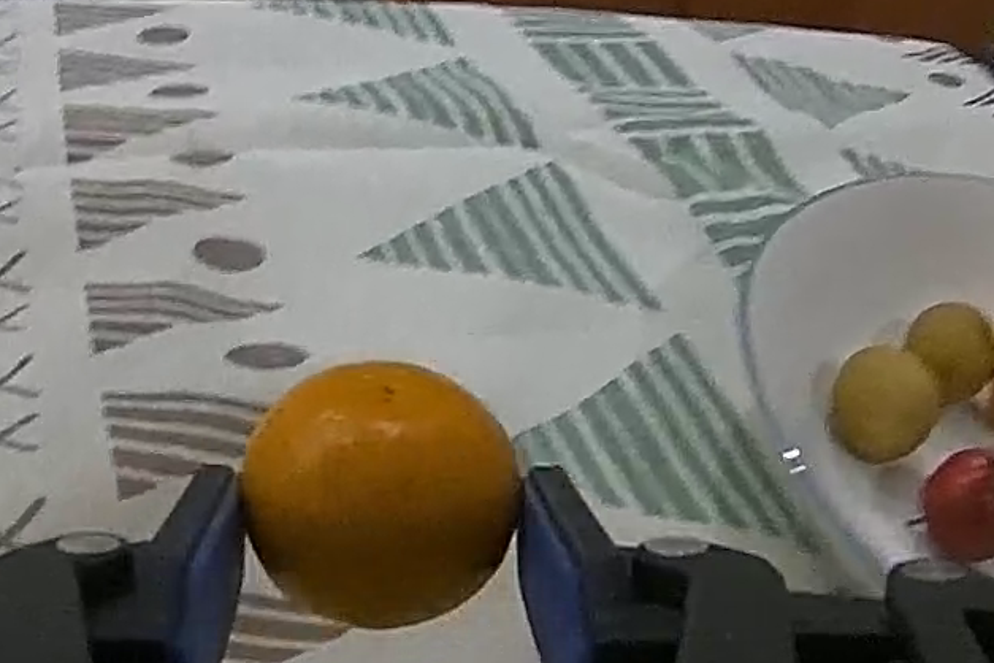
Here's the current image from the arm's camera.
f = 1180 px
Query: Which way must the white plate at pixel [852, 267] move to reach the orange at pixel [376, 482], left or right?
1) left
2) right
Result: 1
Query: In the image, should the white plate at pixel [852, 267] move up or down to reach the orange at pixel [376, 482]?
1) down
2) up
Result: 1
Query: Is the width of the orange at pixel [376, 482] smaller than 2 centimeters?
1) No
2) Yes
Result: 1
